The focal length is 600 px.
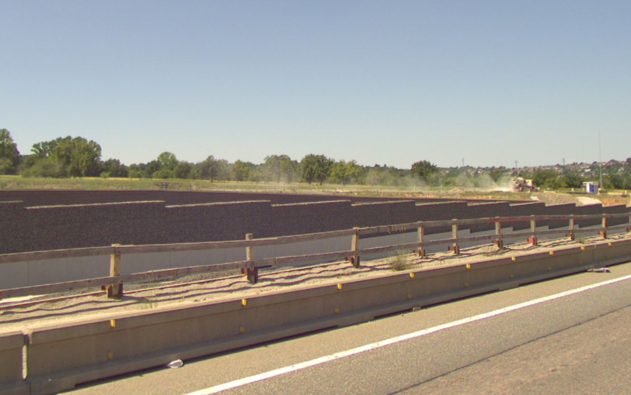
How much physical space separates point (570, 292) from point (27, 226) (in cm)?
3182

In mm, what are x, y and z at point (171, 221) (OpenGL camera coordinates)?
(-10113, -1623, -41180)

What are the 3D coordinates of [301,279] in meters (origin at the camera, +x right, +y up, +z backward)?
(-0.36, -1.82, -14.04)

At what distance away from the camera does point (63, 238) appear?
35361 mm

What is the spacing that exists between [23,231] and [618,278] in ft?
103

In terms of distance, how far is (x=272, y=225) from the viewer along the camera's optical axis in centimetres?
4819

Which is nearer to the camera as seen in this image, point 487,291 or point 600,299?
point 600,299

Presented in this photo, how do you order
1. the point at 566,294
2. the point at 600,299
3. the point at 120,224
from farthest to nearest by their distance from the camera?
the point at 120,224 → the point at 566,294 → the point at 600,299

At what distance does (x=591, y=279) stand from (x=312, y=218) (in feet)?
134

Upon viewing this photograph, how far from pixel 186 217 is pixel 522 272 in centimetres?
3369

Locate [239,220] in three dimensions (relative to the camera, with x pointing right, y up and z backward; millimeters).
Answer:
(-5889, -1686, -45679)

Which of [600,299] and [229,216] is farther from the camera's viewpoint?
[229,216]

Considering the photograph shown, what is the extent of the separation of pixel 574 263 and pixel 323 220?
40.4m

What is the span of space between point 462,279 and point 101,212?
3206 cm

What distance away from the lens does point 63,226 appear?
35364 millimetres

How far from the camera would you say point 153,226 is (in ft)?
131

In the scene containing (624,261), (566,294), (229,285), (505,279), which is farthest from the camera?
(624,261)

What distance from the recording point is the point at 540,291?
9574 millimetres

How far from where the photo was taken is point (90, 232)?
36.6 m

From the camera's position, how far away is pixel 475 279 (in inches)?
381

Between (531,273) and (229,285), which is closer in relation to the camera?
(531,273)

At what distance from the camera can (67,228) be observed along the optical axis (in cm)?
3553

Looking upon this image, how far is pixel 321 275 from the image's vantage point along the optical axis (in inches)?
573
